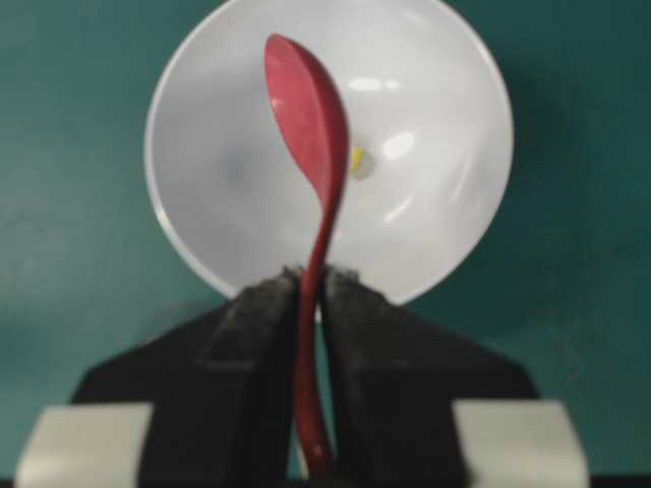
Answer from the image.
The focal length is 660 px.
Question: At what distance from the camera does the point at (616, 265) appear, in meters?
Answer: About 0.298 meters from the camera.

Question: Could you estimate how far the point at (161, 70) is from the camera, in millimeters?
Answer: It's roughly 339 millimeters from the lens.

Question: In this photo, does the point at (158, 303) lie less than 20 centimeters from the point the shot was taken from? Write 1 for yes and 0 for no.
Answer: 0

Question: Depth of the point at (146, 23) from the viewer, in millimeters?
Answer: Close to 345 millimeters.

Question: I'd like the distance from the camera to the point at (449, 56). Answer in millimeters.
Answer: The depth is 278 millimeters.

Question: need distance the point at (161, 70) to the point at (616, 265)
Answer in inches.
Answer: ~9.5 inches

